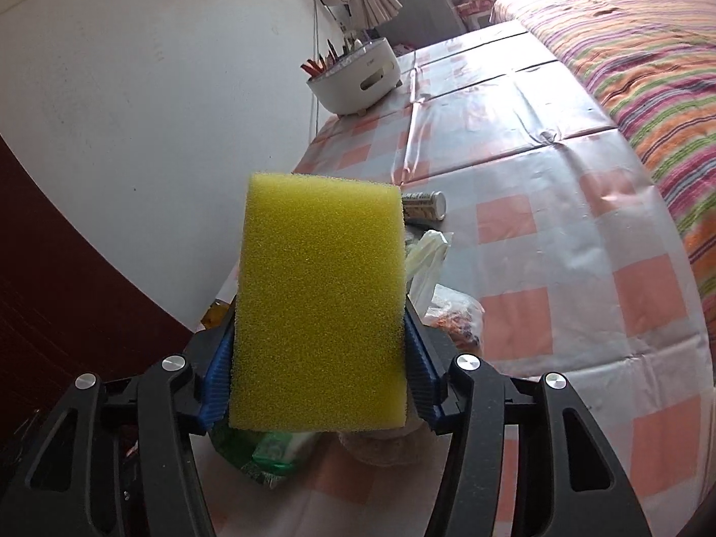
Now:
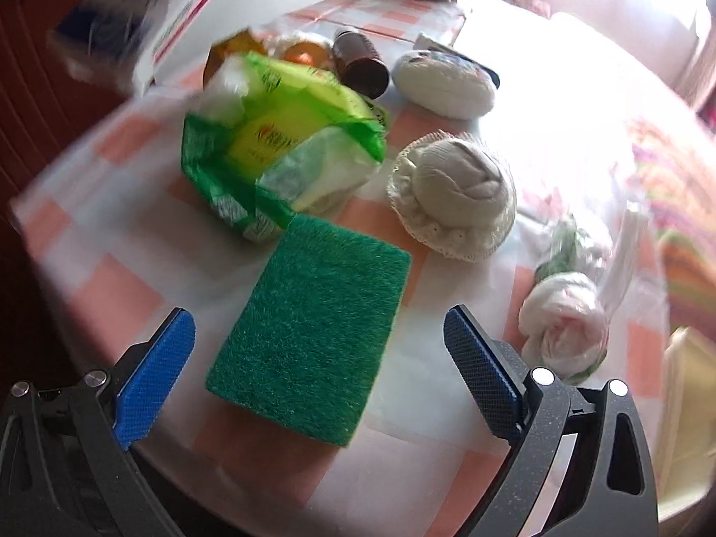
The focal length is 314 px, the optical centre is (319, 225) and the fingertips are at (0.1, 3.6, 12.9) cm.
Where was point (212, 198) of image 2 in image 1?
[239, 466]
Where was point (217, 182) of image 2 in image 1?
[237, 455]
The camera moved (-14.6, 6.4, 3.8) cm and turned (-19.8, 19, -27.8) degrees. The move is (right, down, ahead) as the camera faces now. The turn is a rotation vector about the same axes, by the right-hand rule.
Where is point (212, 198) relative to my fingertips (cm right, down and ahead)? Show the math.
Same point in image 1: (239, 466)
Lens distortion: too large to triangulate
Depth by eye ≈ 16.3 cm
Right of the camera ≈ -5.8 cm
Down from the camera ≈ -1.5 cm
From the fingertips = (right, down, depth) - fingertips = (-5.8, -1.5, 16.3) - (0.1, 3.6, 12.9) = (-5.9, -5.1, 3.4) cm
Between the fingers? no
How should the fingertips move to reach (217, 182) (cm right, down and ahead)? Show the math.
Same point in image 1: (237, 455)
Lens distortion: too large to triangulate
Depth by eye ≈ 17.0 cm
Right of the camera ≈ -5.8 cm
Down from the camera ≈ -2.5 cm
From the fingertips = (right, down, depth) - fingertips = (-5.8, -2.5, 17.0) - (0.1, 3.6, 12.9) = (-5.9, -6.1, 4.1) cm
Between the fingers? no
